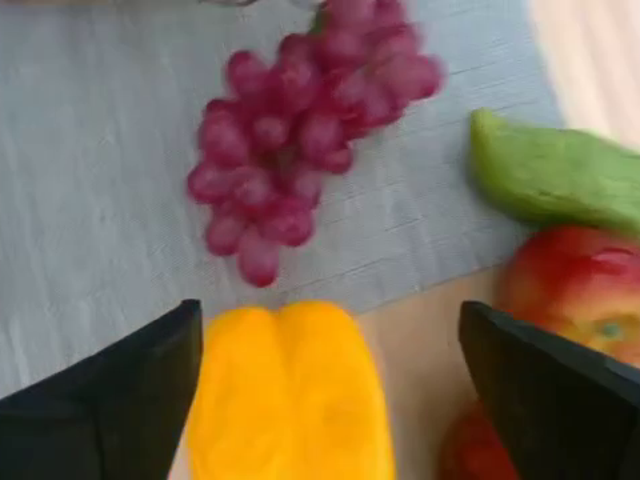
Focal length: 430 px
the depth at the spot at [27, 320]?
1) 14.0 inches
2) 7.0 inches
2) 7.0 inches

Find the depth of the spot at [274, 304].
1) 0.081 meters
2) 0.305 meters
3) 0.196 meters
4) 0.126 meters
3) 0.196 meters

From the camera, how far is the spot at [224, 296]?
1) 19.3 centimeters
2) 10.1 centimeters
1) 19.3 centimeters

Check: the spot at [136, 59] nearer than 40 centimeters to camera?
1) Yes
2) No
1) Yes

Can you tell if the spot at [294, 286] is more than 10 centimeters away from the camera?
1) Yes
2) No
1) Yes

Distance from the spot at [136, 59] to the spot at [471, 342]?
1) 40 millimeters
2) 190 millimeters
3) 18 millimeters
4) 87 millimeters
2) 190 millimeters

